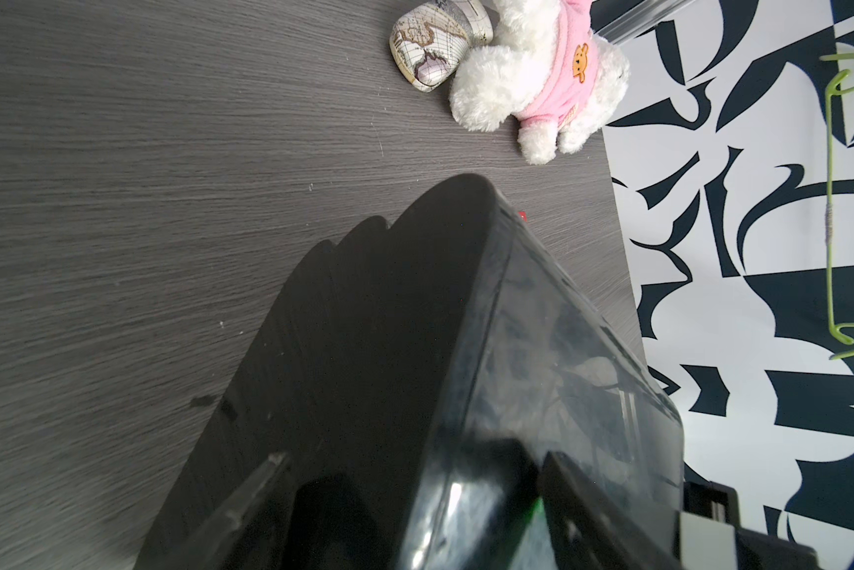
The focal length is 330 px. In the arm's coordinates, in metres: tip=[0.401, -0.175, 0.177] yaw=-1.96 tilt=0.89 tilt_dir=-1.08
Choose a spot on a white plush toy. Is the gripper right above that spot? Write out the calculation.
White plush toy: pixel (544, 77)
Going straight down, the gripper lands at: (411, 473)
Offset right in the picture ≈ 0.262 m
Offset up in the picture ≈ 0.315 m
Picture right, in the arm's axes = (cos(yaw), sin(yaw)) = (cos(-1.96), sin(-1.96)) = (-0.379, -0.925)
Picture up, in the arm's axes = (-sin(yaw), cos(yaw)) = (0.925, -0.379)
Move = offset right * picture right + offset up * picture up = 0.262 * (-0.379, -0.925) + 0.315 * (0.925, -0.379) = (0.192, -0.362) m
New position = tip + move = (0.401, -0.175) + (0.192, -0.362) = (0.593, -0.537) m
Distance to move = sqrt(0.192^2 + (-0.362)^2) = 0.410 m
Lined up (within 0.02 m)? 0.410 >= 0.02, so no
